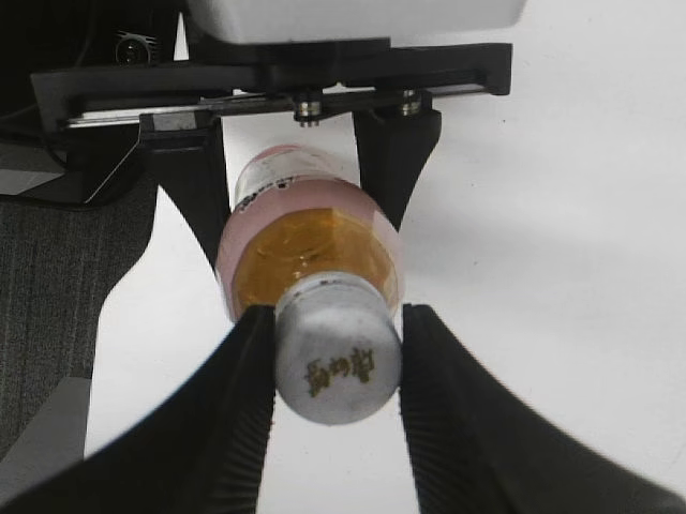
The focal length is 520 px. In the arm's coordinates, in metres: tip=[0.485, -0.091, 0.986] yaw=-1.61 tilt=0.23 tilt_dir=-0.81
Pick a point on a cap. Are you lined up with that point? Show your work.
Cap: at (338, 363)
Where the gripper would land: (340, 347)
Error right in the image ≈ -0.002 m
Error up in the image ≈ 0.000 m
Image right, in the arm's axes = (cos(yaw), sin(yaw)) = (cos(-1.61), sin(-1.61)) = (-0.039, -0.999)
Image up, in the arm's axes = (-sin(yaw), cos(yaw)) = (0.999, -0.039)
Move = error right · image right + error up · image up = -0.002 · (-0.039, -0.999) + 0.000 · (0.999, -0.039) = (0.000, 0.002) m
Goal = tip + move = (0.485, -0.091) + (0.000, 0.002) = (0.485, -0.089) m
Distance to move = √(0.000² + 0.002²) = 0.002 m
Lined up (within 0.02 m)? 0.002 < 0.02, so yes
